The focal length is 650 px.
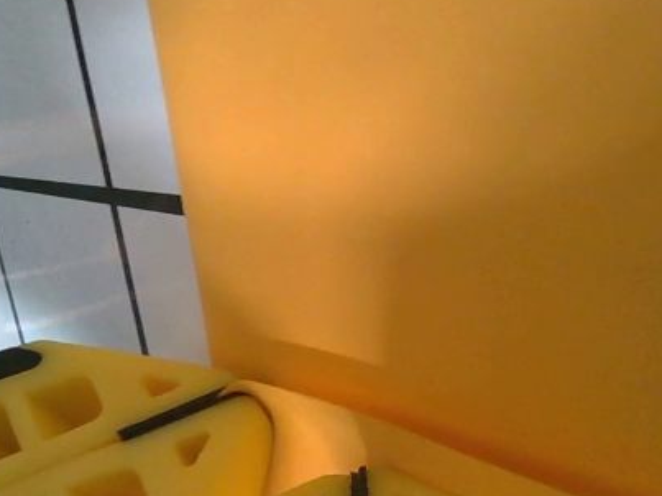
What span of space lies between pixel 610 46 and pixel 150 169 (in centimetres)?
9.3

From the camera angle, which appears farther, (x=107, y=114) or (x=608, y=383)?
(x=107, y=114)

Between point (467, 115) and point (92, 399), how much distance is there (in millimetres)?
81

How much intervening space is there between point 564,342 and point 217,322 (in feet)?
0.235

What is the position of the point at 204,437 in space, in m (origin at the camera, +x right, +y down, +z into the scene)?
(-0.020, 0.031, 0.104)

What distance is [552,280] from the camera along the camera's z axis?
0.227 feet

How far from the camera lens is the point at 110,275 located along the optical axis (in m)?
0.157

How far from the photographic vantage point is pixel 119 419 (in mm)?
103

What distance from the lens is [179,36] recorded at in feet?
0.356

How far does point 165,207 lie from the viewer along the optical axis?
0.128m

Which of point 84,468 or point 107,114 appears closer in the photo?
point 84,468

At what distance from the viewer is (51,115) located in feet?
0.517

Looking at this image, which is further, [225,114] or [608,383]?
[225,114]

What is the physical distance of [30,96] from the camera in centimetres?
16.4

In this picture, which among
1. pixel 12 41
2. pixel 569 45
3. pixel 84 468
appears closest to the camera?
pixel 569 45

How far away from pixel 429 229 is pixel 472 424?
0.026 meters

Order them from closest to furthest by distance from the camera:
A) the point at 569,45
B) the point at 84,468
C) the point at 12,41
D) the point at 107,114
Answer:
the point at 569,45, the point at 84,468, the point at 107,114, the point at 12,41

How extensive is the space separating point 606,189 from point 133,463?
0.253 ft

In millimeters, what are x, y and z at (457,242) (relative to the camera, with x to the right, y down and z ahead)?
(15, -1, 77)

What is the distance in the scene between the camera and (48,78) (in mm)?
152

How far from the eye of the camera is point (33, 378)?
0.357ft

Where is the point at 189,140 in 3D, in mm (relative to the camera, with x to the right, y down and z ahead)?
(-25, -19, 115)
